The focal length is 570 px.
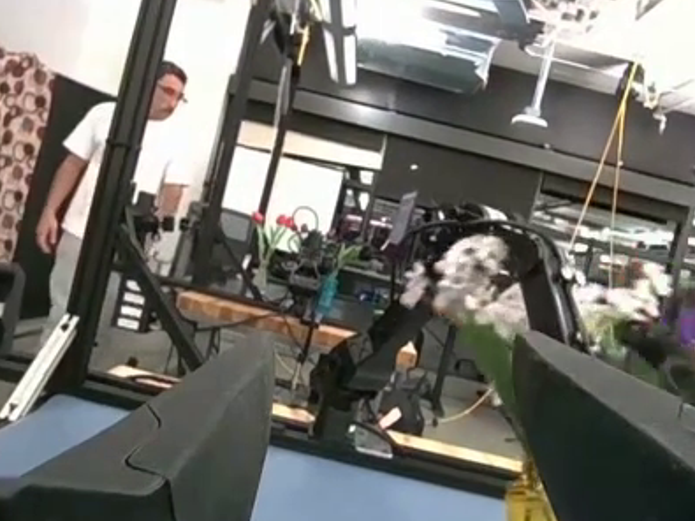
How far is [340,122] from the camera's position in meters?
4.982

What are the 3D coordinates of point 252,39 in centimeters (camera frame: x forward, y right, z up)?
(280.6, -46.3, 107.7)

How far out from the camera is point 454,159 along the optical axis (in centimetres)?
494.5

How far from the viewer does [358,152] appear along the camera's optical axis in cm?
496.2

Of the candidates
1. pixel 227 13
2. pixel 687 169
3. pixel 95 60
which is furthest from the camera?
pixel 687 169

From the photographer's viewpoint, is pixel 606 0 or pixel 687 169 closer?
pixel 606 0

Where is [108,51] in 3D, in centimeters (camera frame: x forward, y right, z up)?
(377.0, -156.8, 136.7)

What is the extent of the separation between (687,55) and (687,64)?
13.1cm

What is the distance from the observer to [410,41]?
4.563 m

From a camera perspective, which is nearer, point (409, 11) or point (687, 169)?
point (409, 11)

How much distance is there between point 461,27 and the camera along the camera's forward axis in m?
4.264

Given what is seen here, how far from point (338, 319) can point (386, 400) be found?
1.246 meters

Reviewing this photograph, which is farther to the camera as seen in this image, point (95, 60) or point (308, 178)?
point (308, 178)

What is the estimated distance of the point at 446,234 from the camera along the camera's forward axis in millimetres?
622

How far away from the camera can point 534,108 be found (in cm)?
488.2

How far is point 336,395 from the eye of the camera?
2.569 ft

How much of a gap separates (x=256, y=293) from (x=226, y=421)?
6.777 ft

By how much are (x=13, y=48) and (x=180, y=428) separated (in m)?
3.896

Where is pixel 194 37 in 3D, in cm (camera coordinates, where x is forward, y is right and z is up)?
(302.5, -80.4, 117.0)

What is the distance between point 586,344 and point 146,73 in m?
0.632

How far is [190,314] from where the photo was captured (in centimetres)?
186.9

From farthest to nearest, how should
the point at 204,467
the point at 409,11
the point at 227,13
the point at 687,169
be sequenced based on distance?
the point at 687,169 > the point at 409,11 > the point at 227,13 > the point at 204,467

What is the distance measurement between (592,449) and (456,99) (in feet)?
16.833
